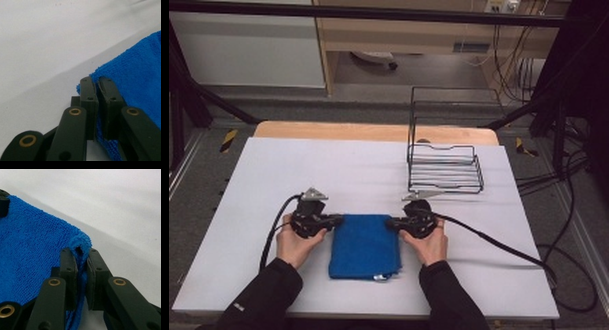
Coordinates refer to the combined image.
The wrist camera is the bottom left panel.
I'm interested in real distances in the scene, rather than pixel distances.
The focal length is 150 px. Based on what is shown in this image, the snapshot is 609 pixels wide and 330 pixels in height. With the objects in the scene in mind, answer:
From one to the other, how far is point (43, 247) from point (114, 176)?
0.12 meters

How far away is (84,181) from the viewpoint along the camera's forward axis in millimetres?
183

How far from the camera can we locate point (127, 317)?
5.2 cm

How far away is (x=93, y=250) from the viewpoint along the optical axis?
0.338 ft

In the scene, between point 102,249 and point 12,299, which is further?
point 102,249

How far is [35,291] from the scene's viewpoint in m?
0.11

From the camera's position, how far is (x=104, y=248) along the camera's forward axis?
134mm

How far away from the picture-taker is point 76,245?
0.10 m

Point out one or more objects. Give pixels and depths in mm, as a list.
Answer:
- blue cloth (17,259): 136 mm

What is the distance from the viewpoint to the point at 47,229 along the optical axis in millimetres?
132

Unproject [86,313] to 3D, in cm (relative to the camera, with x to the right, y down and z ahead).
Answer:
(0.4, 4.4, 10.0)

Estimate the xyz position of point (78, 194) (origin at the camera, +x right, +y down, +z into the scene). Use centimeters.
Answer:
(-0.3, -6.6, 17.5)

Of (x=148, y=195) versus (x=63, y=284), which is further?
(x=148, y=195)

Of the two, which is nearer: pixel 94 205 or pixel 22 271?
pixel 22 271

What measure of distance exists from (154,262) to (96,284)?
6.3 centimetres

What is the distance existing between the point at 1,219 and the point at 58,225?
8.4 centimetres

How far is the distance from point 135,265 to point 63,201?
0.362ft

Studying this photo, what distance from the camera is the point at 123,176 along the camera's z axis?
170 millimetres
